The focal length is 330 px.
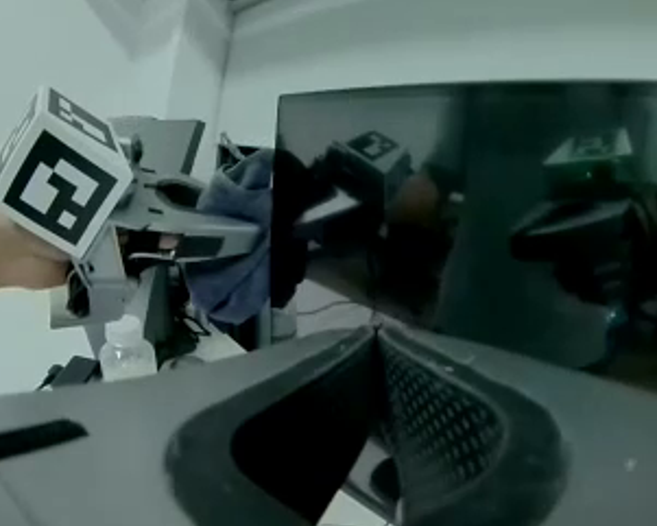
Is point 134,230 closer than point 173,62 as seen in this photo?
Yes

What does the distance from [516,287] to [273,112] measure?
980 mm

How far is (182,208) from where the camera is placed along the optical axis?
0.790 feet

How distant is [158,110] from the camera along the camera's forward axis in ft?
3.808

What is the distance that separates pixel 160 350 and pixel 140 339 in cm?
27.2

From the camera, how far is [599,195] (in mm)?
118

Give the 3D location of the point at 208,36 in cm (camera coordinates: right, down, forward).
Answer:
(-50.9, -84.4, 107.2)

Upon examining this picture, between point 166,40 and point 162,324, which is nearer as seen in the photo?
point 162,324

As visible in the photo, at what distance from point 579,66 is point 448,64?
258 millimetres

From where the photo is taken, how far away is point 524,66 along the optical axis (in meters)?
0.442

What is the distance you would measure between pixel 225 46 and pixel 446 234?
1.356 m

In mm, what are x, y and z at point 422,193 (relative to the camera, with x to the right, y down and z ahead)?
(54, -39, 182)

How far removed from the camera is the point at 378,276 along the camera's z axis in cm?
21.9

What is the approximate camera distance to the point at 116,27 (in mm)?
1395

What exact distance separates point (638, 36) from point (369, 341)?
61.7 centimetres

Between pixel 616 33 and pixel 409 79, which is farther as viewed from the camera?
pixel 409 79

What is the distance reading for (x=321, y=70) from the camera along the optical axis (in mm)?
794

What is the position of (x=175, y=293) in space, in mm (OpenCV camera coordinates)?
(-379, 87, 833)

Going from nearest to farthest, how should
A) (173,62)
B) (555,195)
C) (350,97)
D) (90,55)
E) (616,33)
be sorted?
1. (555,195)
2. (350,97)
3. (616,33)
4. (173,62)
5. (90,55)

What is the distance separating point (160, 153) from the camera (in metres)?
0.439

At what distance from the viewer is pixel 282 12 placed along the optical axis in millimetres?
885

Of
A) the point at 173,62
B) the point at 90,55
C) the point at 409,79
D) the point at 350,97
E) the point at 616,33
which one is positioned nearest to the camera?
the point at 350,97

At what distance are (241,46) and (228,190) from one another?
3.737 ft
